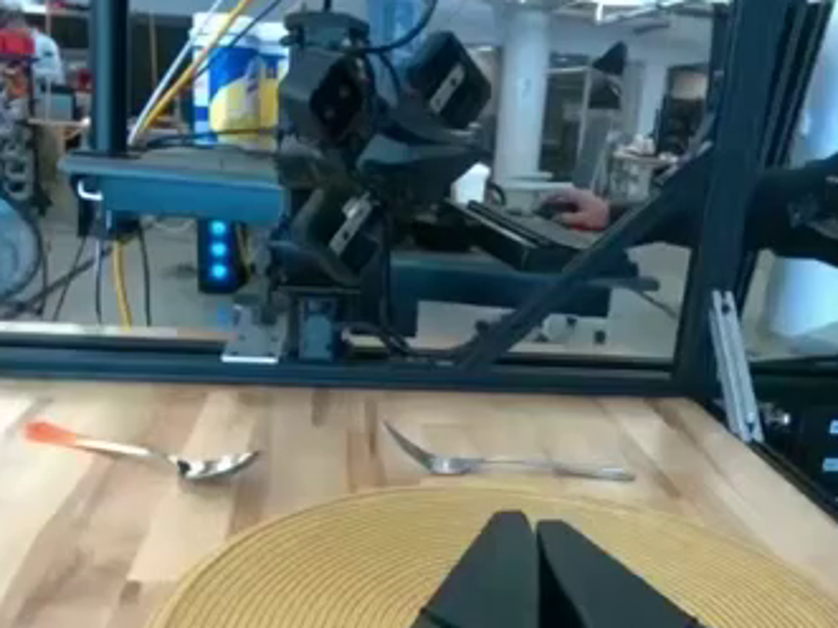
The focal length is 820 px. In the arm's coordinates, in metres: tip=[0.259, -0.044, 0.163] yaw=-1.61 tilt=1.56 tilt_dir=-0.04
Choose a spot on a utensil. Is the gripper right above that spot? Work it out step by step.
Utensil: at (441, 464)
Spot straight below the gripper: below the picture
Gap right in the picture ≈ -0.016 m
Gap up in the picture ≈ 0.311 m
Picture right, in the arm's axes = (cos(yaw), sin(yaw)) = (cos(-1.61), sin(-1.61)) = (-0.039, -0.999)
Picture up, in the arm's axes = (-sin(yaw), cos(yaw)) = (0.999, -0.039)
Move = gap right × picture right + gap up × picture up = -0.016 × (-0.039, -0.999) + 0.311 × (0.999, -0.039) = (0.311, 0.004) m
Target = tip + move = (0.259, -0.044) + (0.311, 0.004) = (0.570, -0.040) m
Distance to move = √(0.311² + 0.004²) = 0.311 m
Lined up (within 0.02 m)? 0.311 ≥ 0.02, so no
